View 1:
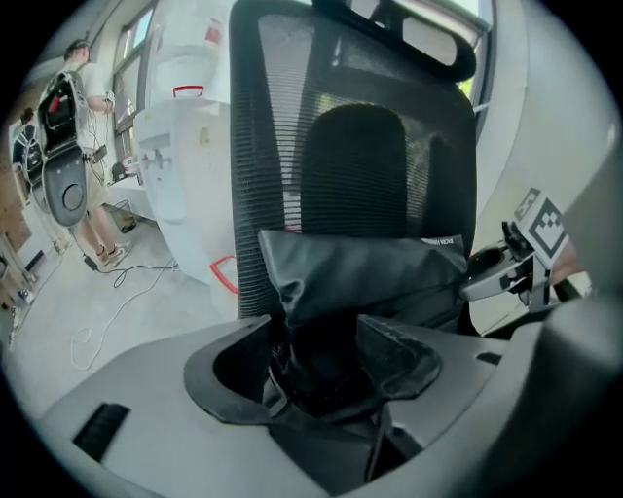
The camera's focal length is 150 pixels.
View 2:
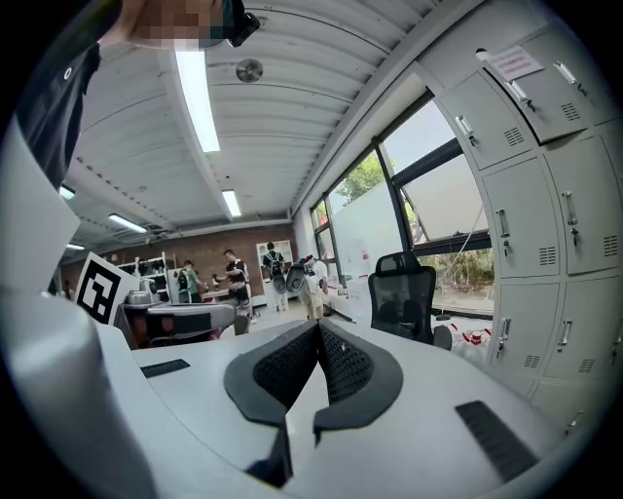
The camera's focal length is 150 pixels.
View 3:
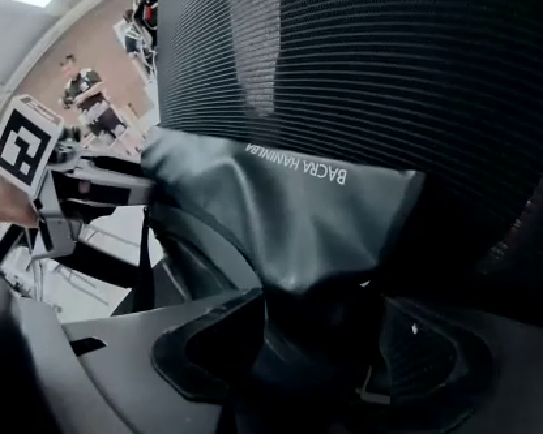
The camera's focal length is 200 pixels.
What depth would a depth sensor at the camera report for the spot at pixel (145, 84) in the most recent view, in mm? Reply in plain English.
Roughly 2571 millimetres.
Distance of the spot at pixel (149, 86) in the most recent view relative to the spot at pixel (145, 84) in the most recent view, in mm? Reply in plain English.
It comes to 151 millimetres.
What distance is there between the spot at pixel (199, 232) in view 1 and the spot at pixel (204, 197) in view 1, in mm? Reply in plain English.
Best guess: 135 millimetres.
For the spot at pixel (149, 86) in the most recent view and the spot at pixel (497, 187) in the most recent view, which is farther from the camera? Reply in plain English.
The spot at pixel (149, 86) in the most recent view is more distant.
